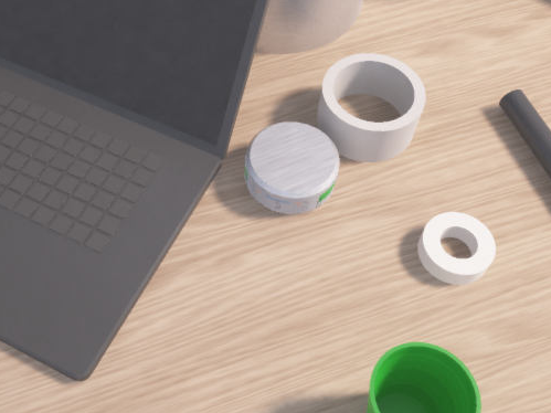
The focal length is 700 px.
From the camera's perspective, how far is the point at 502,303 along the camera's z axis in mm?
606

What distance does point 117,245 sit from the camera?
596 mm

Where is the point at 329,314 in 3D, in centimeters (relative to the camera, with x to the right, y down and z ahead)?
(4.4, 8.9, 58.9)

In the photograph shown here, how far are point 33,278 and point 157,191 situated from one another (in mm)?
133

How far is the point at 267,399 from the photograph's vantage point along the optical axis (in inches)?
21.57

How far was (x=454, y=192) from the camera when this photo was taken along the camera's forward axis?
663mm

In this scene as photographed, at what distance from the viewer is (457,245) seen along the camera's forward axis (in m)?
0.633

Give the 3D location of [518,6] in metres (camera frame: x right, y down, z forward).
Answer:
(0.271, -0.225, 0.803)

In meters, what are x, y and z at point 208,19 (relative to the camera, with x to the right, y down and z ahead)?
(-0.059, -0.165, 0.607)

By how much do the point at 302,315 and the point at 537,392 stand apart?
19.0 cm

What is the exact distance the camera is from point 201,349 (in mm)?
565

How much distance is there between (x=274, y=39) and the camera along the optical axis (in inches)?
28.50

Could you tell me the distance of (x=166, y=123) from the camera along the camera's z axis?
2.154ft

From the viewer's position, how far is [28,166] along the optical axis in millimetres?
632
